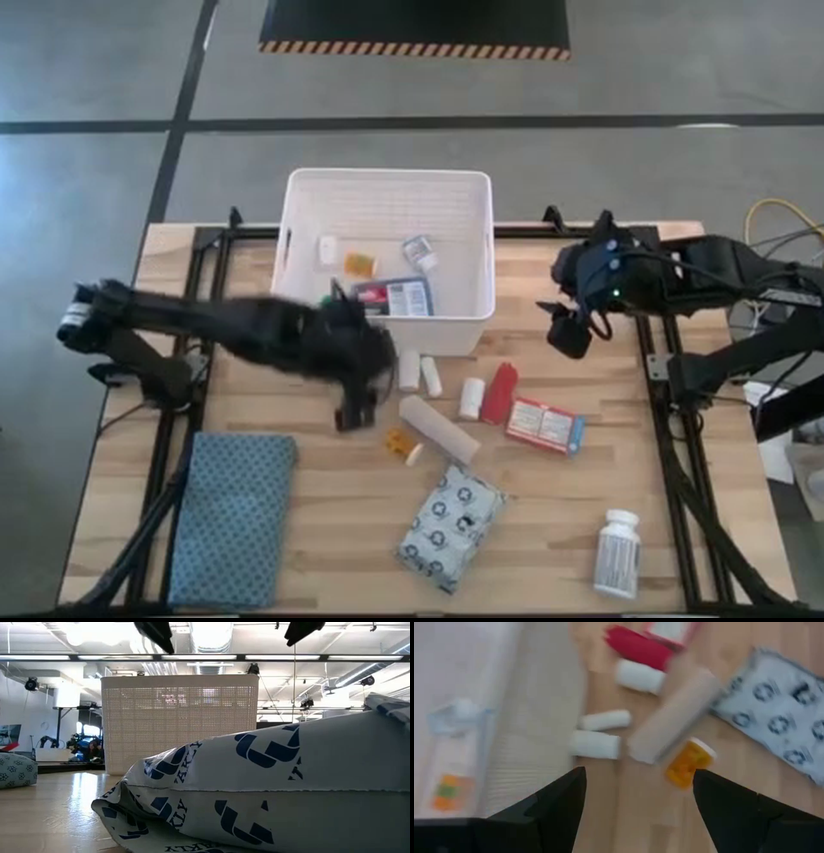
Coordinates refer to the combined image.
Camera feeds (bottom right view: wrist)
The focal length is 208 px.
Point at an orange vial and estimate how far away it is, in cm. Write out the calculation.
Location: (689, 761)
Endpoints: (675, 786), (705, 744)
Size in the image = √((705 - 675)² + (786 - 744)²) = 52 px
Physical size ≈ 7.8 cm
Depth = focal length · physical size / size in the image = 208 · 7.8 / 52 = 31.2 cm
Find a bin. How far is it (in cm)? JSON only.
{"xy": [466, 718], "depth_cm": 33.2}
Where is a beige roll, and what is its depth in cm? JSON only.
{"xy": [674, 718], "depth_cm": 29.2}
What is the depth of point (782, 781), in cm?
29.9
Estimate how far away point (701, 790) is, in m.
0.10
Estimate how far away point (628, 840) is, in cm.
31.4
